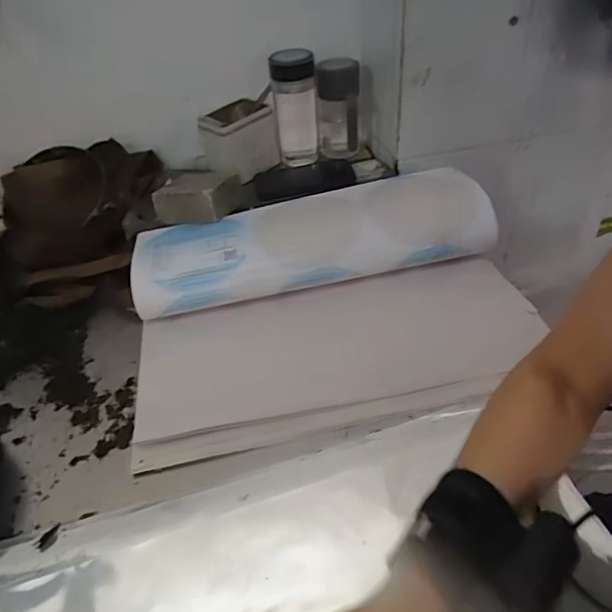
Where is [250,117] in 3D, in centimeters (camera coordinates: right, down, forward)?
(-9.5, -32.6, 84.9)

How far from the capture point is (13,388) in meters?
0.605

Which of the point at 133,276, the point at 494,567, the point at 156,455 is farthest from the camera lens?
the point at 133,276

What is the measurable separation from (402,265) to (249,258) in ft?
0.697

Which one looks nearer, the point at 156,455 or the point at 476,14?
the point at 156,455

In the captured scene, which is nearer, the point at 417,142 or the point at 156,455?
the point at 156,455

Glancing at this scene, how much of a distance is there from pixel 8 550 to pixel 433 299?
0.563 m

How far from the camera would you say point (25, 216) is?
2.441ft

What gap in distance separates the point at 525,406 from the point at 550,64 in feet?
2.122

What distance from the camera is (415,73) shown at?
2.496 ft

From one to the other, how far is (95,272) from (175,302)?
0.584 feet

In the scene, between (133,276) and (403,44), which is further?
(403,44)

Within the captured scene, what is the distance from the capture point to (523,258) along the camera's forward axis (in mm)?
1006

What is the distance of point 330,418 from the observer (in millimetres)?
525

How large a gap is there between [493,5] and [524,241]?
44.7cm

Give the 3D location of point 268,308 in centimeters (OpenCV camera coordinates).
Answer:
(-5.3, 0.3, 68.8)

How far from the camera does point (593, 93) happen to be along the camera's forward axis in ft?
2.718

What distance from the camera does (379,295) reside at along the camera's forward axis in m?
0.704

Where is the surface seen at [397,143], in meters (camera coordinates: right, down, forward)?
(0.153, -0.271, 0.820)

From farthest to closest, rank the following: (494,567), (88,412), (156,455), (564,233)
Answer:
(564,233), (88,412), (156,455), (494,567)

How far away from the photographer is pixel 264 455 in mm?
507

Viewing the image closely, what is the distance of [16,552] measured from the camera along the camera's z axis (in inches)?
16.78

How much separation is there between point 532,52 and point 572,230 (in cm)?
37.8
